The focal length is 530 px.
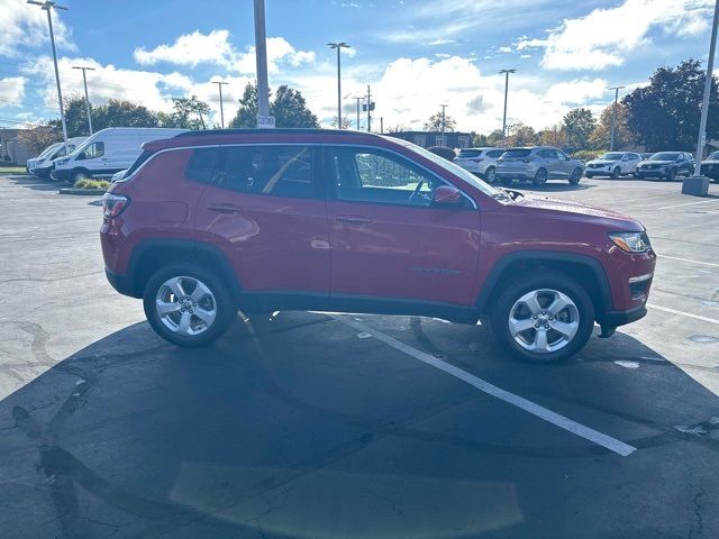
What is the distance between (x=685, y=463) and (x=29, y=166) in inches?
1527

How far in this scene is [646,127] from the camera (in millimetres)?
57000

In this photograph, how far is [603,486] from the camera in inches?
117

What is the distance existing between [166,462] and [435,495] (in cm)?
160

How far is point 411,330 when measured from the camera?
5570 millimetres

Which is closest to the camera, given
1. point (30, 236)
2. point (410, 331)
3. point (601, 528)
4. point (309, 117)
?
point (601, 528)

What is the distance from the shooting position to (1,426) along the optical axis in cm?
358

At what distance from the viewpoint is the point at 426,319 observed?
5.94 meters

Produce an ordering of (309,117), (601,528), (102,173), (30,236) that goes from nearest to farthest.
(601,528) → (30,236) → (102,173) → (309,117)

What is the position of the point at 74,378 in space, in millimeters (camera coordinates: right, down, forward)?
(-2316, 891, 4340)

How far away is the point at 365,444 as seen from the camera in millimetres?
3395

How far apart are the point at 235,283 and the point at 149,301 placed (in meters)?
0.85

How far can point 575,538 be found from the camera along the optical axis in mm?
2582

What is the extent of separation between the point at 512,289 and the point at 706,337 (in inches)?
93.1

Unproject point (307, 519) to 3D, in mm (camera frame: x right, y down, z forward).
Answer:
(-265, 1270, 2711)

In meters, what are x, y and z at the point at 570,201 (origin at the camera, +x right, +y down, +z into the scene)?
(2.08, -0.67, 5.28)

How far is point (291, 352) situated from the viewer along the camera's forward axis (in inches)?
195

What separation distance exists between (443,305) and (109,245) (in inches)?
124

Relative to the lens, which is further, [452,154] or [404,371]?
[452,154]

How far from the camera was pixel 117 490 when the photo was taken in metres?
2.93

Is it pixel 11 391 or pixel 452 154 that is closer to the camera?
pixel 11 391

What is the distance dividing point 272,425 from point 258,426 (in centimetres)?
9
